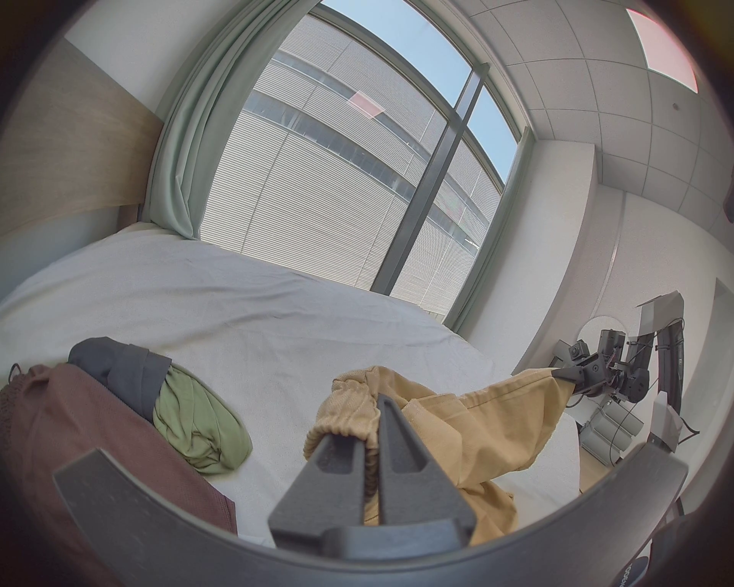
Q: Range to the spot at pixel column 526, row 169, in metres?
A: From the lens, the spot at pixel column 526, row 169 is about 1.722 m away.
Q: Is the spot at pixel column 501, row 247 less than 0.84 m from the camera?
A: No
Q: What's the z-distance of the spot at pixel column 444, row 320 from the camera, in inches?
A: The spot at pixel column 444, row 320 lies at roughly 80.1 in from the camera.
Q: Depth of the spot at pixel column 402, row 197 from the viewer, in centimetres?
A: The spot at pixel column 402, row 197 appears at a camera distance of 142.5 cm.
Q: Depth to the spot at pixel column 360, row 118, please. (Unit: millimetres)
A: From the viewpoint of this photo, the spot at pixel column 360, row 118 is 1010 mm away.
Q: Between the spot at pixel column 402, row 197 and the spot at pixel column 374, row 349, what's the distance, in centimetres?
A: Between the spot at pixel column 402, row 197 and the spot at pixel column 374, row 349, the distance is 125.8 cm.
